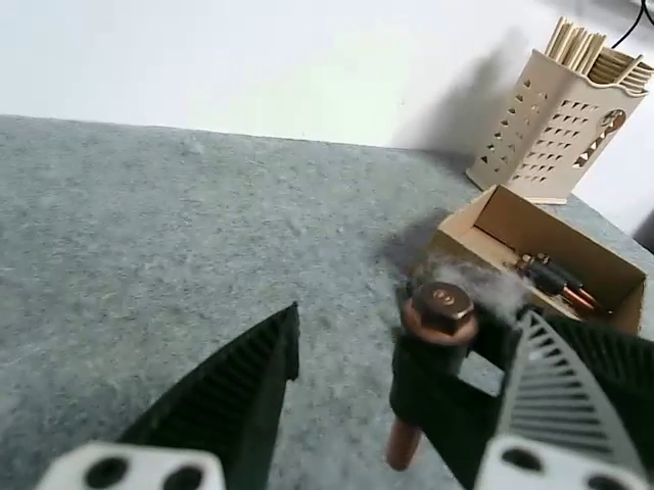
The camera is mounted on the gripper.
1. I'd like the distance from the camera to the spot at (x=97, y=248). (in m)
0.265 m
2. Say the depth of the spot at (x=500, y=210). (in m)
0.434 m
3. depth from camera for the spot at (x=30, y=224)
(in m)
0.263 m
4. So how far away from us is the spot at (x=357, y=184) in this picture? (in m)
0.415 m
